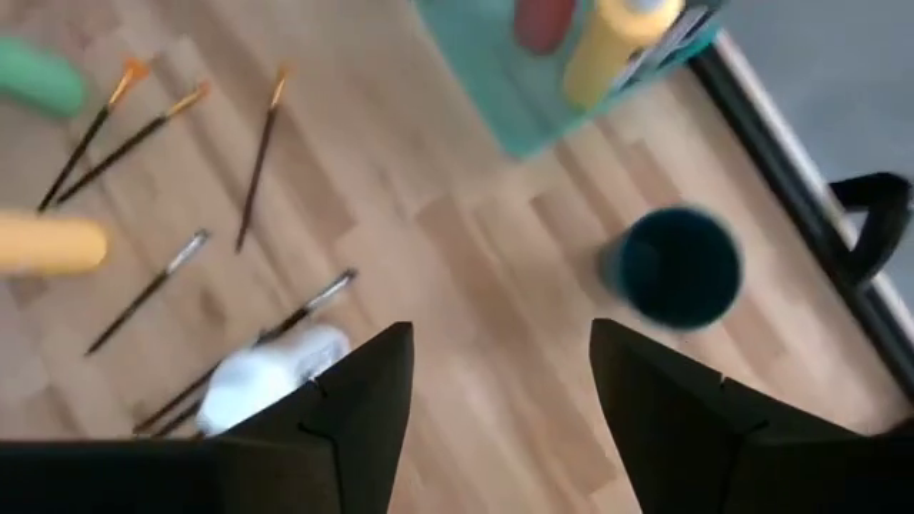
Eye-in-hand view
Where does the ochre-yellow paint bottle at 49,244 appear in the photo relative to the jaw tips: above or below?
Above.
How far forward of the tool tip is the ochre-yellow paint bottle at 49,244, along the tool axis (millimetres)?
240 mm.
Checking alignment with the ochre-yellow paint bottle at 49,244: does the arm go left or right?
Left.
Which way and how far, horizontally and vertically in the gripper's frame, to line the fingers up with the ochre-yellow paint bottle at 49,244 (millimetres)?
Left 336 mm and down 61 mm.
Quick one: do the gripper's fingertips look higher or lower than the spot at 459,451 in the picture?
Higher.
